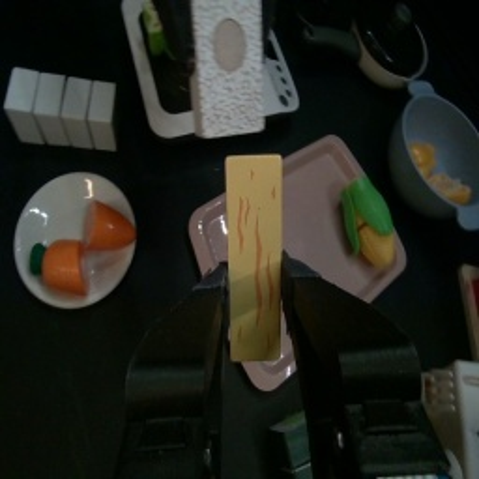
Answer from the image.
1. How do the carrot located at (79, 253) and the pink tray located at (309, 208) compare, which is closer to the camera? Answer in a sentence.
For the carrot located at (79, 253) versus the pink tray located at (309, 208), closer to the camera is the carrot.
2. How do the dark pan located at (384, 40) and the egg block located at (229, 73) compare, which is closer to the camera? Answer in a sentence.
For the dark pan located at (384, 40) versus the egg block located at (229, 73), closer to the camera is the egg block.
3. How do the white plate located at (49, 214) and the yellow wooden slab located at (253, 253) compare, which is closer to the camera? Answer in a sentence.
For the white plate located at (49, 214) versus the yellow wooden slab located at (253, 253), closer to the camera is the yellow wooden slab.
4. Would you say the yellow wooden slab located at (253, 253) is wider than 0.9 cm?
yep
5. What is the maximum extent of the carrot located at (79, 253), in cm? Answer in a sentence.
The length of the carrot located at (79, 253) is about 4.6 cm.
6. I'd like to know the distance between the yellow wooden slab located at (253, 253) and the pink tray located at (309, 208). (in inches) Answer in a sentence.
Measured in 3D, the distance from the yellow wooden slab located at (253, 253) to the pink tray located at (309, 208) is 10.0 in.
